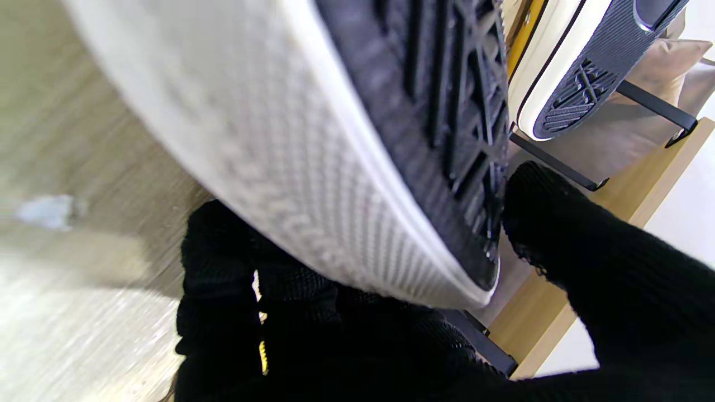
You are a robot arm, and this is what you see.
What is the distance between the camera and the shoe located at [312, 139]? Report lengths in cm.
Roughly 3.9 cm.
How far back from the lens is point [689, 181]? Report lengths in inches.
17.2 in, roughly.
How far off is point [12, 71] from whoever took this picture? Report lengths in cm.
Around 4.3 cm.
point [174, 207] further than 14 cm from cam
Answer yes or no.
no
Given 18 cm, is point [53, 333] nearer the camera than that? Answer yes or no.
yes
